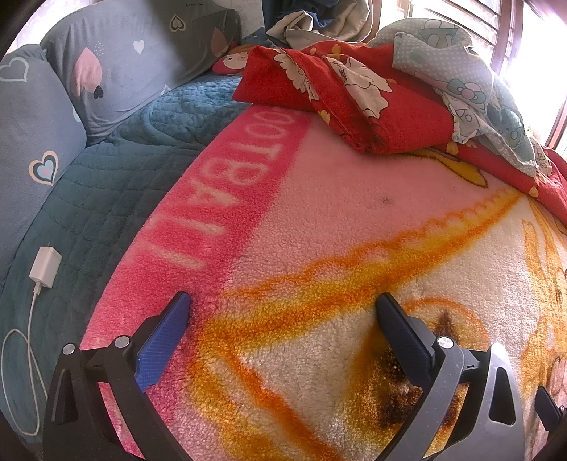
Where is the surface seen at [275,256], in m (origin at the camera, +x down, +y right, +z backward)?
(0.011, -0.003, -0.096)

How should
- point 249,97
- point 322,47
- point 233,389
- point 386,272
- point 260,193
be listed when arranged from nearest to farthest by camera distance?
point 233,389 < point 386,272 < point 260,193 < point 249,97 < point 322,47

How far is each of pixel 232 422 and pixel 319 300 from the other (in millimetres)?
62

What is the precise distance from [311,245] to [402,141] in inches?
3.97

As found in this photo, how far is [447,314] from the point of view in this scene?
8.0 centimetres

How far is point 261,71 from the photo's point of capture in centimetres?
15.0

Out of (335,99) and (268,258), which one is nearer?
(268,258)

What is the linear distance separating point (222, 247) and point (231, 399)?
6.6 cm

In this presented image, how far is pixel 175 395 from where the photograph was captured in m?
0.063

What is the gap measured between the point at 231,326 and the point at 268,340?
0.015 metres

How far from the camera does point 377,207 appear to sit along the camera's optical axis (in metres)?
0.113

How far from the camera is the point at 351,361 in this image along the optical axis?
0.073 metres

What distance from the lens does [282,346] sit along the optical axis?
0.252ft

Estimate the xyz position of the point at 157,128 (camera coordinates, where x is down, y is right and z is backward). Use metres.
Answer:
(-0.195, -0.241, -0.346)

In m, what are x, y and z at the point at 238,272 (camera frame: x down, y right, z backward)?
(0.017, -0.019, -0.092)

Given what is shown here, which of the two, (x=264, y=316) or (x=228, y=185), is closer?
(x=264, y=316)

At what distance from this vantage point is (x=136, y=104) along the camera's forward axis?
14.75 inches

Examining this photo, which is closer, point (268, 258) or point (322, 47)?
point (268, 258)

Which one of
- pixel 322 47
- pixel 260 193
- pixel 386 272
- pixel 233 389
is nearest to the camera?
pixel 233 389

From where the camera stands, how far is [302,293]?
0.087 m

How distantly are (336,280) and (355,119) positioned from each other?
111 mm

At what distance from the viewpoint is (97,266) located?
0.600 ft

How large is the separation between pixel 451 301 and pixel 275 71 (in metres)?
0.199
